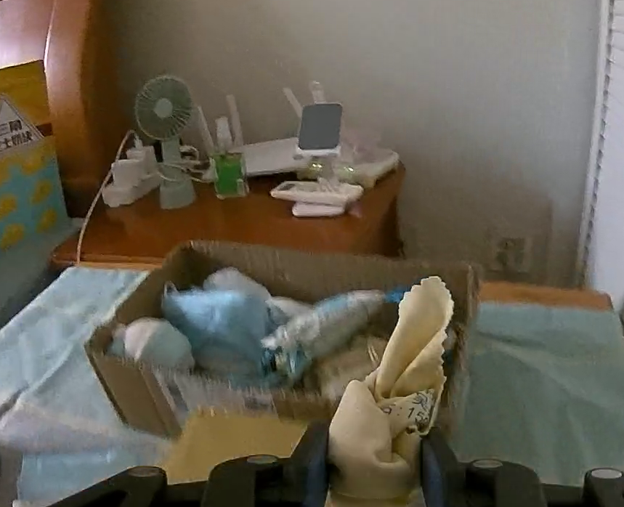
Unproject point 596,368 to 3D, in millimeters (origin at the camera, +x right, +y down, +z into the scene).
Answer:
(198, 78, 337)

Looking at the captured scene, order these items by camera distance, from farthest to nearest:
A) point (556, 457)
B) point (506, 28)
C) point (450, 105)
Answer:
point (450, 105) > point (506, 28) > point (556, 457)

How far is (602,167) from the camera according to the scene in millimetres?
755

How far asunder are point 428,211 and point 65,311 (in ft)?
2.295

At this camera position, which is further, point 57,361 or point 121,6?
point 121,6

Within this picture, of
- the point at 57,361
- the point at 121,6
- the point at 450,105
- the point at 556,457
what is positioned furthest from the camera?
the point at 121,6

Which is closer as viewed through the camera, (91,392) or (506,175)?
(91,392)

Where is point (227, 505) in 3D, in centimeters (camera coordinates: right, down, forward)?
(-1.4, 3.8, 7.7)

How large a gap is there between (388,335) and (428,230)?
2.319 feet

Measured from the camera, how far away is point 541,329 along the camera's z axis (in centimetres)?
38.3

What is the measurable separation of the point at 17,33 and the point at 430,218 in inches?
36.43

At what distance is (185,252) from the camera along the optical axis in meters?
0.419

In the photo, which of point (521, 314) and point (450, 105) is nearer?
point (521, 314)

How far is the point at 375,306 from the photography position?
0.332m

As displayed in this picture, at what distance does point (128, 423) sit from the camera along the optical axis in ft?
1.116

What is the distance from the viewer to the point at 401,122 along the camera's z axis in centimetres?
94.4

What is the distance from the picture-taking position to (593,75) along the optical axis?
775 millimetres

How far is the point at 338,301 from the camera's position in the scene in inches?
13.17

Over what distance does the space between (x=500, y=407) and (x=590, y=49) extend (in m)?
0.705

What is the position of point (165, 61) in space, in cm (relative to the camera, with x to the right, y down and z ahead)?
(-30.0, -38.9, 102.1)

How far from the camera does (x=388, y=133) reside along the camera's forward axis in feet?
3.155

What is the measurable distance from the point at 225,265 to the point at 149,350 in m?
0.113

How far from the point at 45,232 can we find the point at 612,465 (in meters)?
0.933
